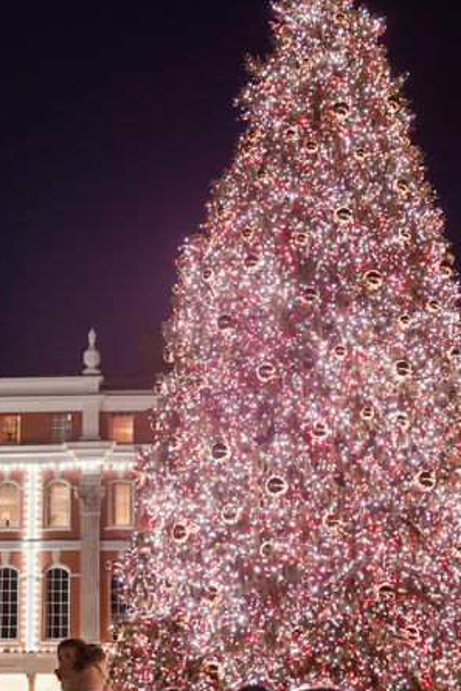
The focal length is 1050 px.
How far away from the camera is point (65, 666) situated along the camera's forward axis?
6.55 m

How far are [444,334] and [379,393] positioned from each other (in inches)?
54.5

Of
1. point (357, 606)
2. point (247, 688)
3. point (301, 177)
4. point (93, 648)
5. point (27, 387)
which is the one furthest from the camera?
point (27, 387)

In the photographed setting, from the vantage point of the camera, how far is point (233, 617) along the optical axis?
14.8m

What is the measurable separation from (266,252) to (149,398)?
21760 mm

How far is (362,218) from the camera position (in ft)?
53.4

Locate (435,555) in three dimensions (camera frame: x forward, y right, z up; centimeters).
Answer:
(1442, 280, -286)

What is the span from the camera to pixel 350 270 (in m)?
15.9

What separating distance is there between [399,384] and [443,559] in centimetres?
254

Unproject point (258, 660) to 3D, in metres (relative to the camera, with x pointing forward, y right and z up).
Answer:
(14.44, 0.41, -4.40)

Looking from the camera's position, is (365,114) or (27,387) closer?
(365,114)

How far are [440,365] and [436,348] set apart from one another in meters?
0.25

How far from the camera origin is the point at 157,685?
1598cm

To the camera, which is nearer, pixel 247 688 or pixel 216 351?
pixel 247 688

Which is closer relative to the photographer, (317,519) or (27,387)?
(317,519)

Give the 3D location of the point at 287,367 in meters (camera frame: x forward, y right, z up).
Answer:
(15.64, 0.83, -0.33)

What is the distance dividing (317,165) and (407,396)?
12.6ft

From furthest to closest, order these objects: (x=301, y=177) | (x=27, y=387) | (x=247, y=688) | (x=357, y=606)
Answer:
1. (x=27, y=387)
2. (x=301, y=177)
3. (x=357, y=606)
4. (x=247, y=688)

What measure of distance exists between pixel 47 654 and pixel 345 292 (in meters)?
22.6

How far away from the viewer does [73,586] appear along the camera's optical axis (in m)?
35.3

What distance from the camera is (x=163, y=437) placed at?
17.0 m

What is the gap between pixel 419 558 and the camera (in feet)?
47.0

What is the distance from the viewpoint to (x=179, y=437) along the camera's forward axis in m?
16.4
